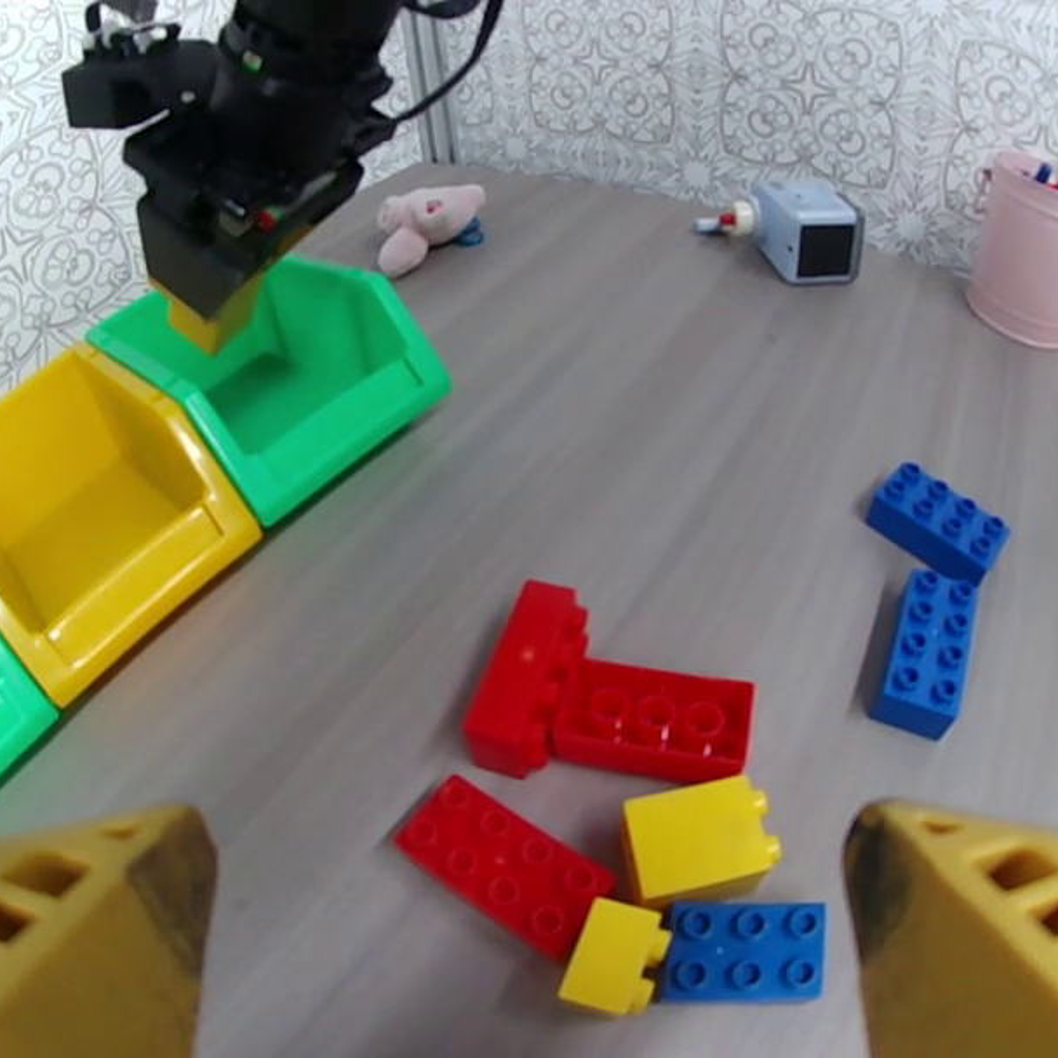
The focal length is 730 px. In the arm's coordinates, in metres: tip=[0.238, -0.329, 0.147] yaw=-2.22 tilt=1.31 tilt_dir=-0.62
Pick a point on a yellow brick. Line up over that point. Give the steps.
Yellow brick: at (622, 942)
Going straight down, the gripper lands at: (558, 979)
Offset right in the image ≈ 0.018 m
Offset up in the image ≈ 0.010 m
Image right, in the arm's axes = (cos(yaw), sin(yaw)) = (cos(-2.22), sin(-2.22)) = (-0.605, -0.797)
Image up, in the arm's axes = (-sin(yaw), cos(yaw)) = (0.797, -0.605)
Move = offset right × image right + offset up × image up = 0.018 × (-0.605, -0.797) + 0.010 × (0.797, -0.605) = (-0.003, -0.020) m
Target = tip + move = (0.238, -0.329) + (-0.003, -0.020) = (0.235, -0.349) m
Distance to move = √((-0.003)² + (-0.020)²) = 0.02022 m
Already lined up (within 0.02 m)? 0.02022 ≥ 0.02, so no
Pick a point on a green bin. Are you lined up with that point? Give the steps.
Green bin: at (333, 369)
Going straight down, the gripper lands at: (558, 979)
Offset right in the image ≈ -0.116 m
Offset up in the image ≈ 0.322 m
Image right, in the arm's axes = (cos(yaw), sin(yaw)) = (cos(-2.22), sin(-2.22)) = (-0.605, -0.797)
Image up, in the arm's axes = (-sin(yaw), cos(yaw)) = (0.797, -0.605)
Move = offset right × image right + offset up × image up = -0.116 × (-0.605, -0.797) + 0.322 × (0.797, -0.605) = (0.327, -0.102) m
Target = tip + move = (0.238, -0.329) + (0.327, -0.102) = (0.565, -0.431) m
Distance to move = √(0.327² + (-0.102)²) = 0.343 m
Lined up (within 0.02 m)? 0.343 ≥ 0.02, so no
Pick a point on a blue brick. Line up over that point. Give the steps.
Blue brick: at (733, 952)
Going straight down, the gripper lands at: (558, 979)
Offset right in the image ≈ 0.050 m
Offset up in the image ≈ 0.004 m
Image right, in the arm's axes = (cos(yaw), sin(yaw)) = (cos(-2.22), sin(-2.22)) = (-0.605, -0.797)
Image up, in the arm's axes = (-sin(yaw), cos(yaw)) = (0.797, -0.605)
Move = offset right × image right + offset up × image up = 0.050 × (-0.605, -0.797) + 0.004 × (0.797, -0.605) = (-0.027, -0.042) m
Target = tip + move = (0.238, -0.329) + (-0.027, -0.042) = (0.211, -0.371) m
Distance to move = √((-0.027)² + (-0.042)²) = 0.050 m
Already lined up (within 0.02 m)? 0.050 ≥ 0.02, so no
